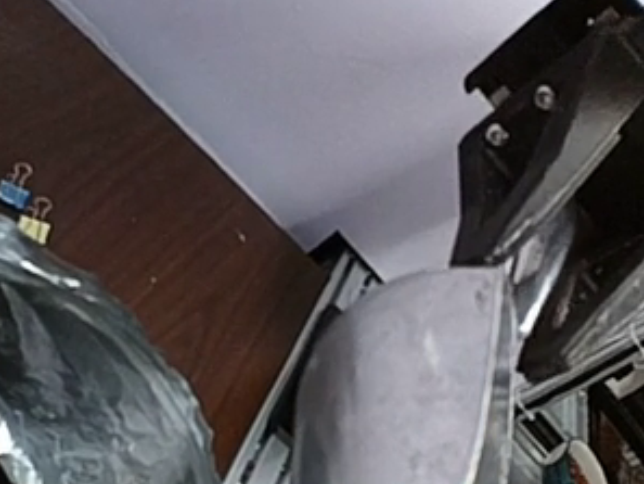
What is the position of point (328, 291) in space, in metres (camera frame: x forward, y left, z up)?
(0.801, -0.007, -0.055)

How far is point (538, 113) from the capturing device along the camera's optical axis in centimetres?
20.2

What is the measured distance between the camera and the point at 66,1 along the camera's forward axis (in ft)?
2.63

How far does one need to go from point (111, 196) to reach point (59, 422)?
467 mm

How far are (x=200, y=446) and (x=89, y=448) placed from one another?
0.115 feet

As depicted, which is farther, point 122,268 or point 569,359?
point 122,268

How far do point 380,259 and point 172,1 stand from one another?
0.39m

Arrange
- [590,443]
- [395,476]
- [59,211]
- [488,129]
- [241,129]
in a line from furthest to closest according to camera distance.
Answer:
[590,443] → [241,129] → [59,211] → [488,129] → [395,476]

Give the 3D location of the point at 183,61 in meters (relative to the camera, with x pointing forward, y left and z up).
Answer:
(0.806, 0.155, 0.207)

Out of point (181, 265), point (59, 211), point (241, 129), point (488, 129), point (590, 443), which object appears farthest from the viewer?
point (590, 443)

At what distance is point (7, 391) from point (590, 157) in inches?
6.80

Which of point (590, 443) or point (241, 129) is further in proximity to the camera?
point (590, 443)

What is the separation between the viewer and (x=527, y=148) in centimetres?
20.4

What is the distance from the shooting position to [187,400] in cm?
20.1

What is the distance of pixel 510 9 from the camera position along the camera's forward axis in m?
0.70

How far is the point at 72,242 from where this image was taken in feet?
1.89

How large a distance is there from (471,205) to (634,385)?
1.28 meters

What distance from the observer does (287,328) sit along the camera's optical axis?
0.71 metres

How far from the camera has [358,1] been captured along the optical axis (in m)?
0.74

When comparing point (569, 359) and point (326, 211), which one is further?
point (326, 211)

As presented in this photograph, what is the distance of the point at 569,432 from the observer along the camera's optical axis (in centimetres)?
106.3

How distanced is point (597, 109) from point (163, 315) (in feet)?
1.59

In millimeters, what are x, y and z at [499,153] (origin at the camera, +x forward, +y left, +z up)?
(209, -52, 26)
